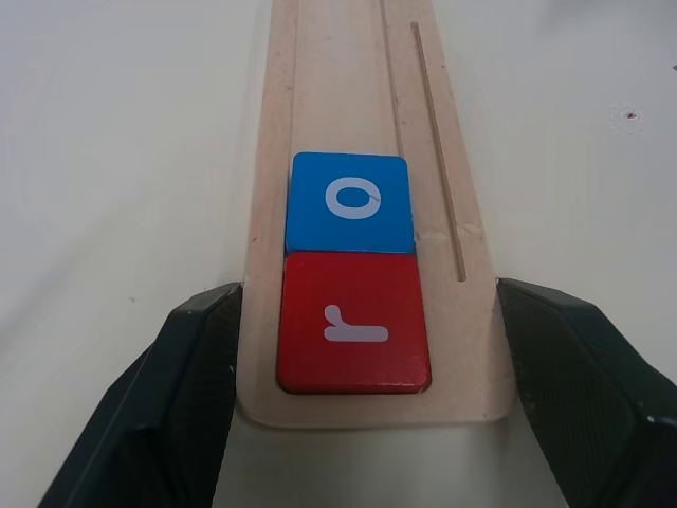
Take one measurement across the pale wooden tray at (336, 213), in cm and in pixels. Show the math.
True size ≈ 6.3 cm
Endpoints: (252, 213), (479, 213)
Size in the image = 479 - 252 = 227 px
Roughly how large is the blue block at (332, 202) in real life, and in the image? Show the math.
True size ≈ 3.1 cm
Endpoints: (289, 202), (410, 203)
Size in the image = sqrt((410 - 289)^2 + (203 - 202)^2) = 121 px
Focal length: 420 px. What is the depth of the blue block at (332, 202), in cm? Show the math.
Depth = focal length * true size / size in the image = 420 * 3.1 / 121 = 10.8 cm
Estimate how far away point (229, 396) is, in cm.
8.5
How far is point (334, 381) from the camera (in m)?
0.08
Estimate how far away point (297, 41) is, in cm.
14.4
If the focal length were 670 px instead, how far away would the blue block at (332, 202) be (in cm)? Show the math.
Depth = focal length * true size / size in the image = 670 * 3.1 / 121 = 17.2 cm
